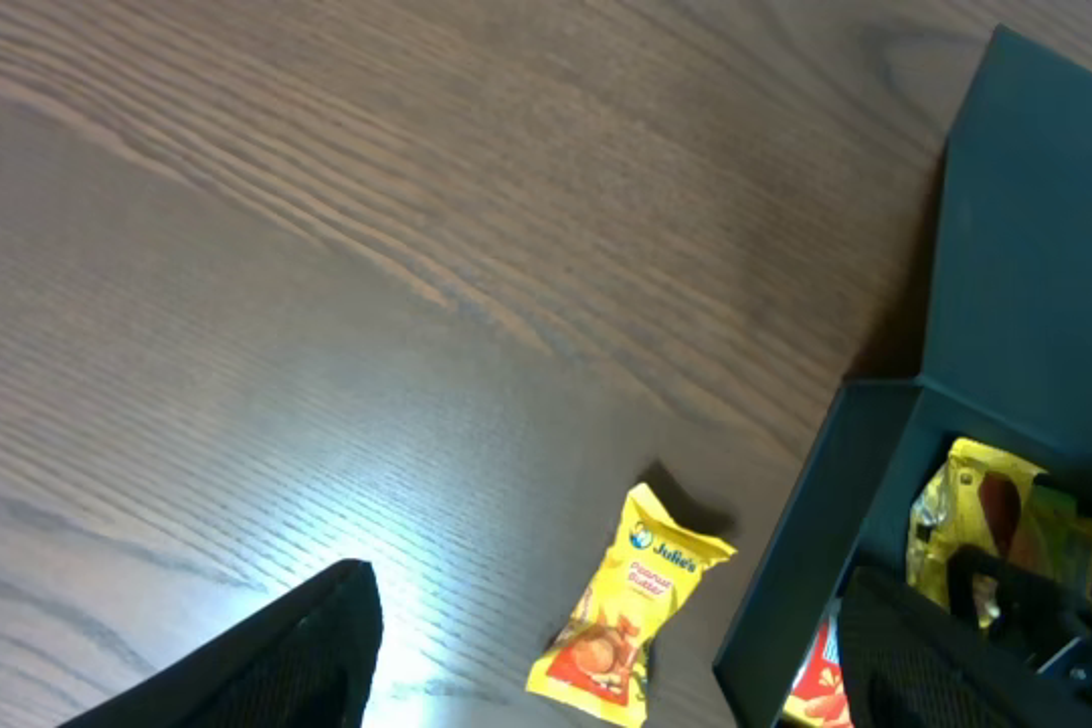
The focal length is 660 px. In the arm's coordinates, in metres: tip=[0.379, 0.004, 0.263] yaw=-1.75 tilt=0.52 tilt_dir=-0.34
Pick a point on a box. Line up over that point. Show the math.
Box: at (1082, 371)
Spot straight below the gripper: (557, 453)
Offset right in the picture ≈ 0.258 m
Offset up in the picture ≈ 0.046 m
Picture right, in the arm's axes = (cos(yaw), sin(yaw)) = (cos(-1.75), sin(-1.75)) = (-0.178, -0.984)
Picture up, in the arm's axes = (-sin(yaw), cos(yaw)) = (0.984, -0.178)
Move = offset right × picture right + offset up × picture up = 0.258 × (-0.178, -0.984) + 0.046 × (0.984, -0.178) = (-0.001, -0.262) m
New position = tip + move = (0.379, 0.004) + (-0.001, -0.262) = (0.378, -0.258) m
Length of the move = √((-0.001)² + (-0.262)²) = 0.262 m
Lined up to begin with (within 0.02 m)? 0.262 ≥ 0.02, so no
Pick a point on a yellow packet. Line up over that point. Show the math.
Yellow packet: at (589, 670)
Spot straight below the gripper: (557, 453)
Offset right in the picture ≈ 0.017 m
Offset up in the picture ≈ -0.109 m
Picture right, in the arm's axes = (cos(yaw), sin(yaw)) = (cos(-1.75), sin(-1.75)) = (-0.178, -0.984)
Picture up, in the arm's axes = (-sin(yaw), cos(yaw)) = (0.984, -0.178)
Move = offset right × picture right + offset up × picture up = 0.017 × (-0.178, -0.984) + (-0.109) × (0.984, -0.178) = (-0.110, 0.003) m
New position = tip + move = (0.379, 0.004) + (-0.110, 0.003) = (0.269, 0.007) m
Length of the move = √((-0.110)² + 0.003²) = 0.110 m
Lined up to begin with (within 0.02 m)? 0.110 ≥ 0.02, so no
